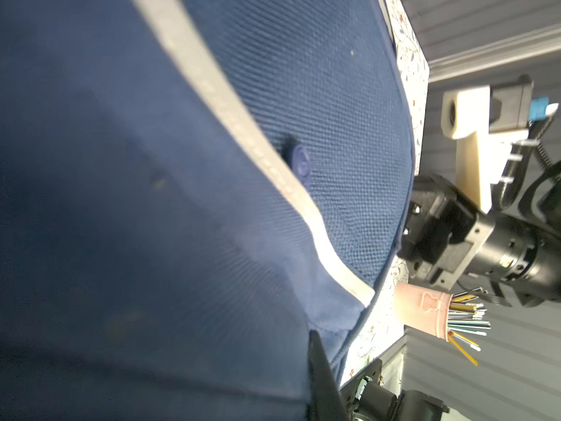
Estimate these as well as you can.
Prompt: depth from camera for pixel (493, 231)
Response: Along the camera's viewing axis, pixel (493, 231) is 180mm out.

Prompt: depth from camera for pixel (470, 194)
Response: Along the camera's viewing axis, pixel (470, 194) is 181mm out.

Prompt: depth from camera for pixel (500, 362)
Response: Along the camera's viewing axis, pixel (500, 362) is 524mm out.

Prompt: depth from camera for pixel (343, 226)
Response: Along the camera's viewing axis, pixel (343, 226) is 110mm out.

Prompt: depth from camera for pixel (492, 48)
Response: Along the camera's viewing axis, pixel (492, 48) is 557mm out.

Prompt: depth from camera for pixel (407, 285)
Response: Along the camera's viewing axis, pixel (407, 285) is 558mm out.

